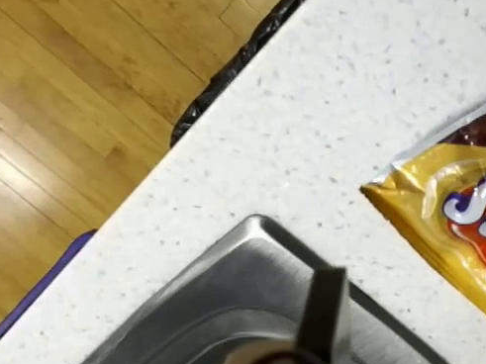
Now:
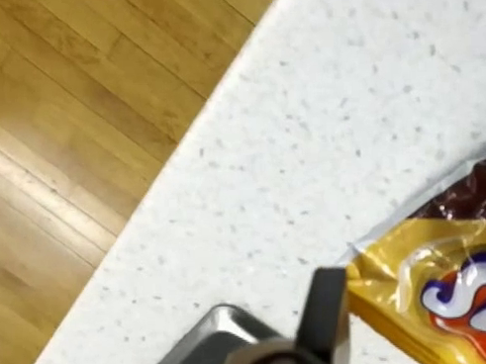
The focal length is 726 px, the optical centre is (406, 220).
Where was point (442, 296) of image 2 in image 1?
[460, 206]
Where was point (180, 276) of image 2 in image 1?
[222, 188]
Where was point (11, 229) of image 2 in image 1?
out of view
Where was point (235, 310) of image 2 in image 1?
[266, 220]
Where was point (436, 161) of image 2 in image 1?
[457, 103]
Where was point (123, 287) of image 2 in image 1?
[167, 195]
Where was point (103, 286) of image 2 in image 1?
[149, 193]
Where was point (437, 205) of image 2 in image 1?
[462, 134]
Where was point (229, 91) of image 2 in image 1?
[292, 31]
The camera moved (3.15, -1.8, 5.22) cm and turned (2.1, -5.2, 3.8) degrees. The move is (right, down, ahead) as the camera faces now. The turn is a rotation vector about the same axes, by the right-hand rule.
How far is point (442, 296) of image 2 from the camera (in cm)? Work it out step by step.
Same point in image 1: (460, 206)
Lens distortion: small
Without the rotation = (460, 206) rotated by (-2.1, 5.2, -3.8) degrees = (527, 227)
Disparity in x = 527 - 442 = 85 px
Pixels from centre = 527 - 406 = 121 px
Depth = (focal length · move right - pixels from centre · move ahead) / disparity = (726 · 3.15 - 121 · 5.22) / 85 = (2286.9 - 631.62) / 85 = 1655.28 / 85 = 19.5 cm
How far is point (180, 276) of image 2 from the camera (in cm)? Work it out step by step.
Same point in image 1: (222, 188)
Lens distortion: small
Without the rotation = (222, 188) rotated by (-2.1, 5.2, -3.8) degrees = (290, 225)
Disparity in x = 290 - 180 = 110 px
Pixels from centre = 290 - 406 = -116 px
Depth = (focal length · move right - pixels from centre · move ahead) / disparity = (726 · 3.15 - (-116) · 5.22) / 110 = (2286.9 - (-605.52)) / 110 = 2892.42 / 110 = 26.3 cm
